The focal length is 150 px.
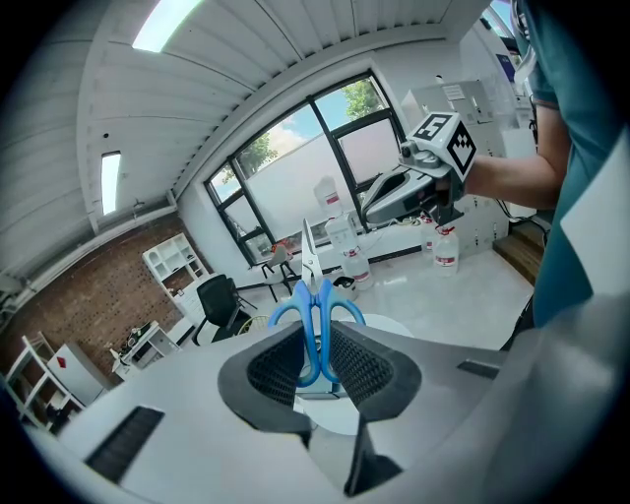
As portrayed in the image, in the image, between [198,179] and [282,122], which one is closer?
[282,122]

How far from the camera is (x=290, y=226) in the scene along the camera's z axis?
10.079 ft

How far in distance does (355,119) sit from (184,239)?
4.717m

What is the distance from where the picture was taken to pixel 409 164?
19.4 cm

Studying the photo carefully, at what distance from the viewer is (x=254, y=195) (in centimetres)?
296.3

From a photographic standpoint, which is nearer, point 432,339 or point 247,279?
point 432,339

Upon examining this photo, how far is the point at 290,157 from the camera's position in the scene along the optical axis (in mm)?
2434

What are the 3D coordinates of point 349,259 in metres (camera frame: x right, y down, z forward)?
(0.416, 0.120, 1.842)

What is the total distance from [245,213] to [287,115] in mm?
2231

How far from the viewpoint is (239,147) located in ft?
8.284

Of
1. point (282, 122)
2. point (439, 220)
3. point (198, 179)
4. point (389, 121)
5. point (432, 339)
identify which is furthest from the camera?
point (198, 179)

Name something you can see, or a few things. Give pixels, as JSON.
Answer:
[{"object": "scissors", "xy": [316, 307]}]

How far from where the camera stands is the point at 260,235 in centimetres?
341.4

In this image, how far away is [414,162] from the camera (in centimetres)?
18.3

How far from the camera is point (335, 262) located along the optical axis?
2.647m

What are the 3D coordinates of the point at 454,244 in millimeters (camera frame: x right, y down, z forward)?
(1561, -59, 1341)

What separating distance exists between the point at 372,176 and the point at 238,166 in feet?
8.905

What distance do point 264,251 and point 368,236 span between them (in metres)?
2.497
